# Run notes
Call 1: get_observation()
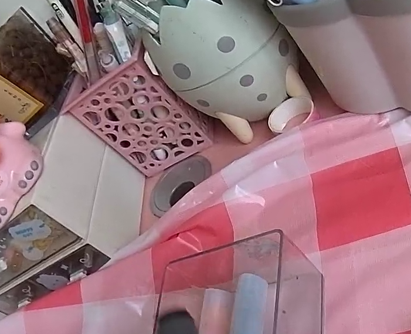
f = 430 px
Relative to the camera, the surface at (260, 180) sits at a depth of 26.7cm.
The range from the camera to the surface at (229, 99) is 28.3cm.
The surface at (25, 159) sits 26.5cm from the camera.
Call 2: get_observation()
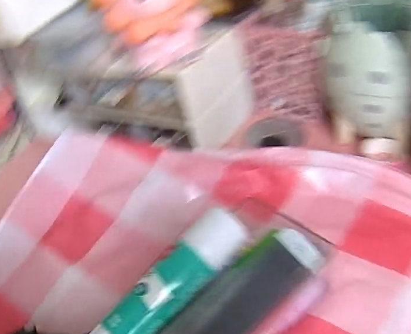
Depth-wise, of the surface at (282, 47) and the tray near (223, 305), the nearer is the tray near (223, 305).
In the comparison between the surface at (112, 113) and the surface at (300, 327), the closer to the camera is the surface at (300, 327).
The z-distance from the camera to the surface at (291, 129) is 40.7cm.
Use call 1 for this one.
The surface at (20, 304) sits 32.7cm from the camera.
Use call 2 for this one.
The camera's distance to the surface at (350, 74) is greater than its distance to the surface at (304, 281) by 7.9cm.
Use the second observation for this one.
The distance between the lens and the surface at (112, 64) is 36.8cm.
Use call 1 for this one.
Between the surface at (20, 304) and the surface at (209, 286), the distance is 18.1cm.
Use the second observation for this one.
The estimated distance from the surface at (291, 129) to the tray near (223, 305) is 22.1cm.
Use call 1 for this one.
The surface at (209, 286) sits 24.5cm from the camera.
